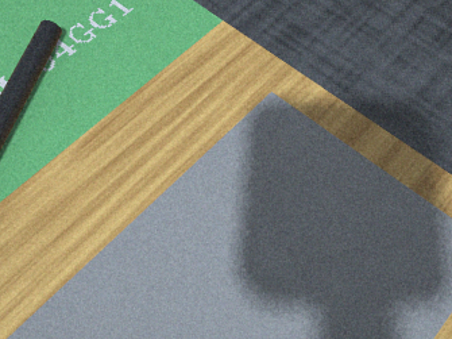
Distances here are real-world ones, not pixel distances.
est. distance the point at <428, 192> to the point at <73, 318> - 0.078 meters
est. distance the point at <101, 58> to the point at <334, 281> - 0.079 meters
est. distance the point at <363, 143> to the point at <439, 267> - 0.032 meters
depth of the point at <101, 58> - 0.148 meters
